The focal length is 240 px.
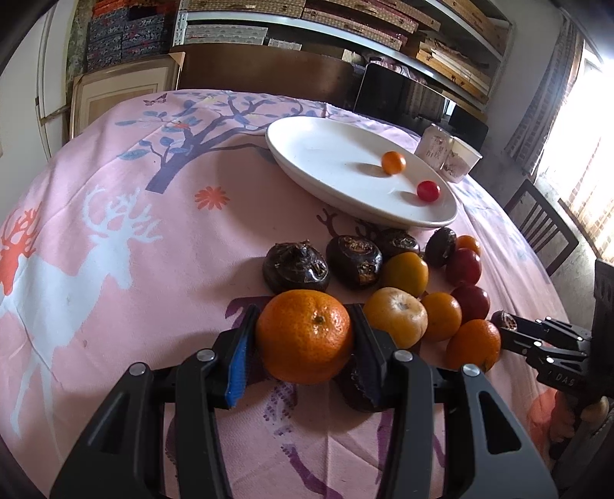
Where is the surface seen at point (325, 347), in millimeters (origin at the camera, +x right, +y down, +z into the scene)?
(9, 38, 89)

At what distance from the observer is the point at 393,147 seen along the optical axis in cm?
34.7

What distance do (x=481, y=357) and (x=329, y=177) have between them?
0.754 feet

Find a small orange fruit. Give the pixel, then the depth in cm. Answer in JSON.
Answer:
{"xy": [393, 162], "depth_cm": 29.1}

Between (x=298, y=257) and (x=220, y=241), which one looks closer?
(x=298, y=257)

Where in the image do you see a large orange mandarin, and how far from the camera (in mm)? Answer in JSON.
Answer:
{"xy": [304, 336], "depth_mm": 90}

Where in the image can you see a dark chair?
(541, 230)

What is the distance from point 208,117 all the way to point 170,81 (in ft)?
2.633

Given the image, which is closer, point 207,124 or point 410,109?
point 207,124

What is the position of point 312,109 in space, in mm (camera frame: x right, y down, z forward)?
(20, -310, 444)

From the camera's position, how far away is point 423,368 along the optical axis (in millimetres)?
65

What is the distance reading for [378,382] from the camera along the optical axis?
0.066 meters

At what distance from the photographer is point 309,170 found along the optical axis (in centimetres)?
25.6

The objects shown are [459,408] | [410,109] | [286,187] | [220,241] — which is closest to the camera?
[459,408]

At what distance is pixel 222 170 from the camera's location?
22.9 centimetres

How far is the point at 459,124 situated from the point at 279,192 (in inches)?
58.21

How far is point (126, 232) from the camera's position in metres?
0.148

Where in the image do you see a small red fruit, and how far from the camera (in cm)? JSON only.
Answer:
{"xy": [428, 191], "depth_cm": 26.2}

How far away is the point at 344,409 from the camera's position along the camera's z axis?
0.365 ft

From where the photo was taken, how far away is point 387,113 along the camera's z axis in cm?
100.4

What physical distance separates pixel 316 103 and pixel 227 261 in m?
0.506

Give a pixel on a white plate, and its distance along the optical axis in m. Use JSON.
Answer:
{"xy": [330, 161], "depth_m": 0.288}
